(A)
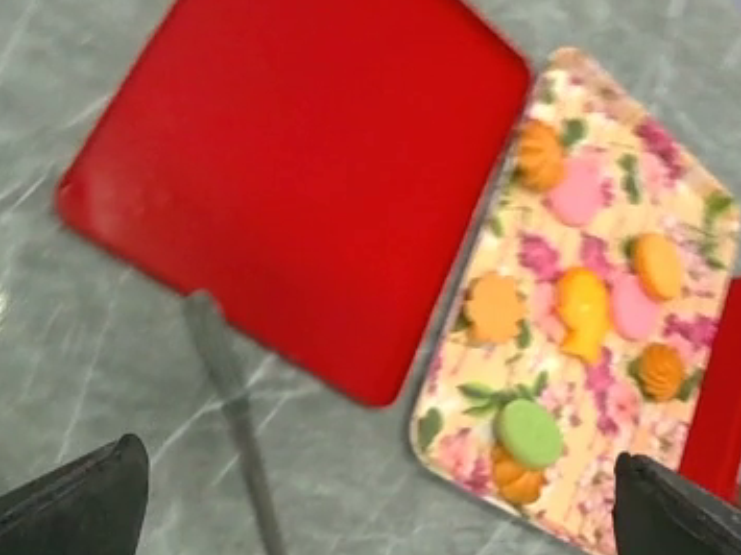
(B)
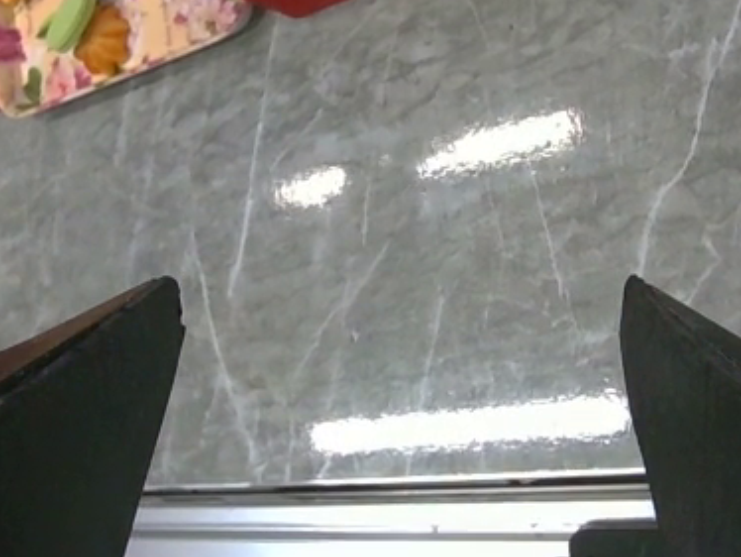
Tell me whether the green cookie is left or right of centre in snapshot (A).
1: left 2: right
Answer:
2
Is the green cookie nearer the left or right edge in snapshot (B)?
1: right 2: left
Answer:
2
